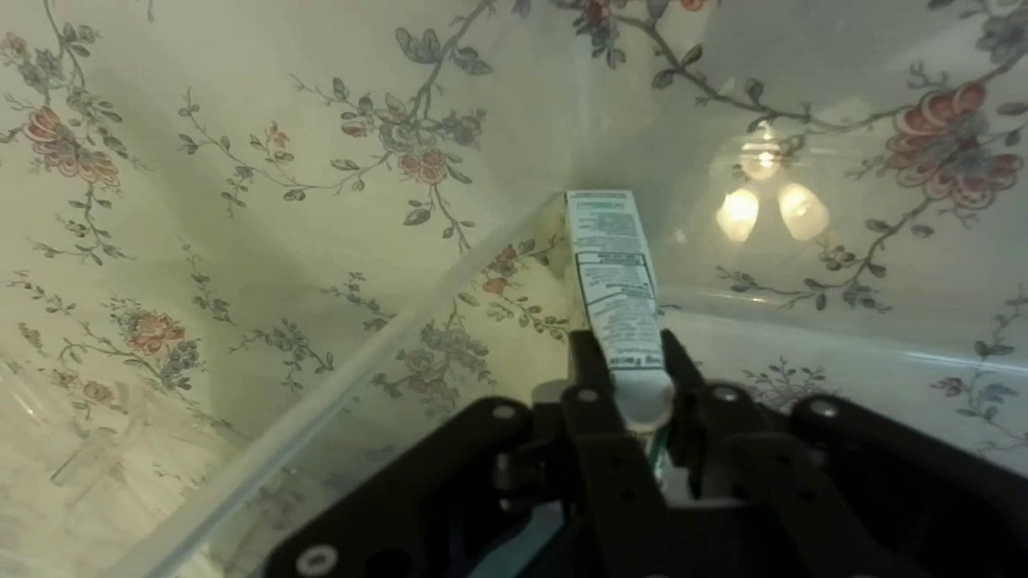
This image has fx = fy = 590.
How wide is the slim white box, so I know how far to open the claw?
19 millimetres
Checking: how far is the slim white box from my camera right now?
160 millimetres
